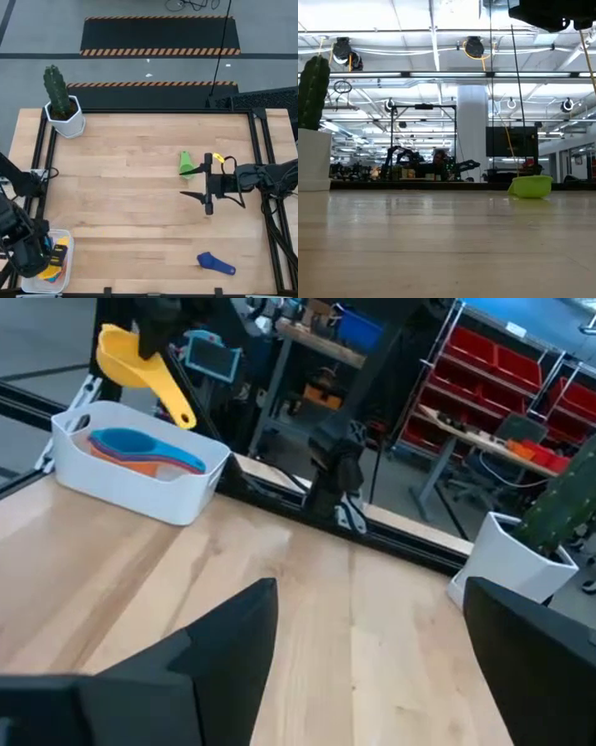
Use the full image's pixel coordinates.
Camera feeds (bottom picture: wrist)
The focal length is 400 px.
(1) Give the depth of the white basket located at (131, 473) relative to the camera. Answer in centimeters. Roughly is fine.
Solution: Roughly 48 centimeters.
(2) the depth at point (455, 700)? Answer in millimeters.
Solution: Roughly 416 millimeters.
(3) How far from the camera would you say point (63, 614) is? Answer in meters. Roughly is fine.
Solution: Roughly 0.36 meters.
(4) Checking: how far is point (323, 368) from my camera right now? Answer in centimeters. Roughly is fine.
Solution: Roughly 288 centimeters.
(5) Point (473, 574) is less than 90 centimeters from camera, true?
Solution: Yes.
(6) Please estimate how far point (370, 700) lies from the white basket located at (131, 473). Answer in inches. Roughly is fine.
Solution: Roughly 14 inches.
